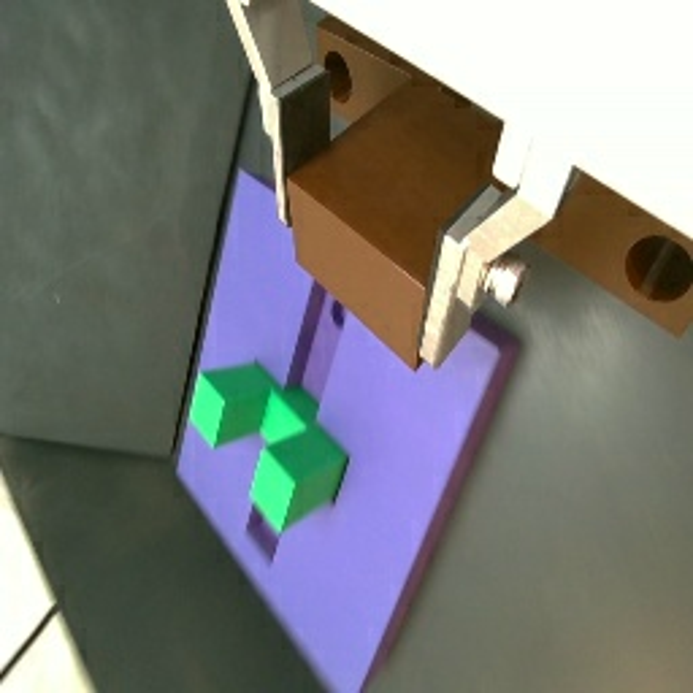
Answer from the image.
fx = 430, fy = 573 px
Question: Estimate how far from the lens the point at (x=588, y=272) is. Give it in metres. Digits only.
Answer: 0.170

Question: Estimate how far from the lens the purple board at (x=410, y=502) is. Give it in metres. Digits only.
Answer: 0.270

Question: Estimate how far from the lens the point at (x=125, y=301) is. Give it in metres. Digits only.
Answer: 0.443

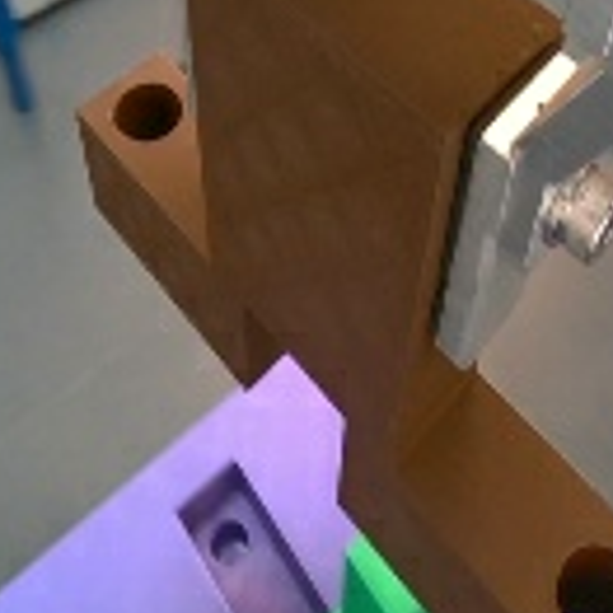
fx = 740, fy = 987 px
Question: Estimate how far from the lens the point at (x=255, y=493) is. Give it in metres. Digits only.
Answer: 0.345

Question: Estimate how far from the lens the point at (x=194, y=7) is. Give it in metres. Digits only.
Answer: 0.149

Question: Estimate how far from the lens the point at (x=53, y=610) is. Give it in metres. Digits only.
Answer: 0.316

